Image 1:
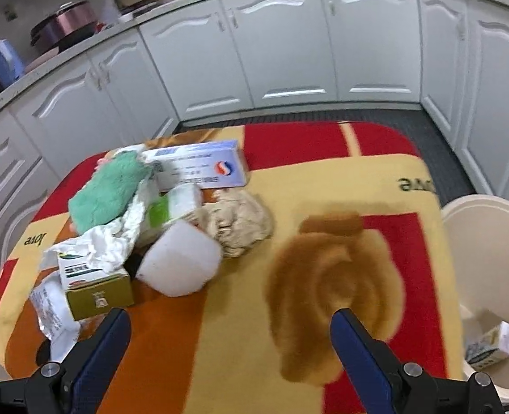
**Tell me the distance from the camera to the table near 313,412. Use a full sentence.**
From where the picture was taken, the table near 313,412 is about 0.131 m away.

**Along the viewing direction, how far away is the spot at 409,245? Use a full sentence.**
The distance between the camera and the spot at 409,245 comes out to 0.198 m.

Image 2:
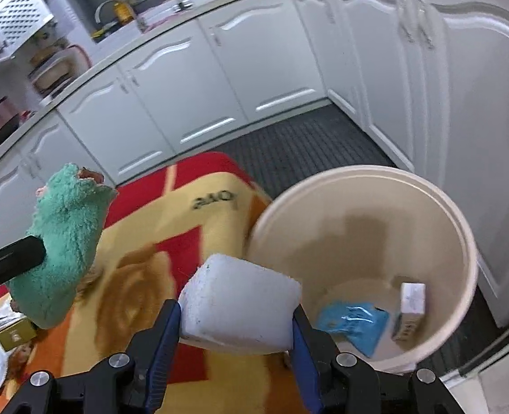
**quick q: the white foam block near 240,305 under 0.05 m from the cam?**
no

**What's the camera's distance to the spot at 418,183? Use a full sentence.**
The spot at 418,183 lies at roughly 0.310 m from the camera.

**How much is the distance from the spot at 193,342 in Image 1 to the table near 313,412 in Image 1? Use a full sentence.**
The actual distance between the spot at 193,342 in Image 1 and the table near 313,412 in Image 1 is close to 0.099 m.

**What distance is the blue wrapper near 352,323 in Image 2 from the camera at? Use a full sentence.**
The camera depth at the blue wrapper near 352,323 in Image 2 is 0.429 m.

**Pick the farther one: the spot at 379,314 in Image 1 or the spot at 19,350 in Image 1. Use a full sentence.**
Between the spot at 379,314 in Image 1 and the spot at 19,350 in Image 1, the more distant from the lens is the spot at 19,350 in Image 1.

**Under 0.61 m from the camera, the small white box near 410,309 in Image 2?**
yes

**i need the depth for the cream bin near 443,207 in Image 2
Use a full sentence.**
The cream bin near 443,207 in Image 2 lies at roughly 0.278 m from the camera.

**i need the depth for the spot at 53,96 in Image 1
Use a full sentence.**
Judging by eye, the spot at 53,96 in Image 1 is 0.696 m from the camera.

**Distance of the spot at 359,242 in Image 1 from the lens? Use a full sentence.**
In camera coordinates, the spot at 359,242 in Image 1 has a depth of 0.211 m.

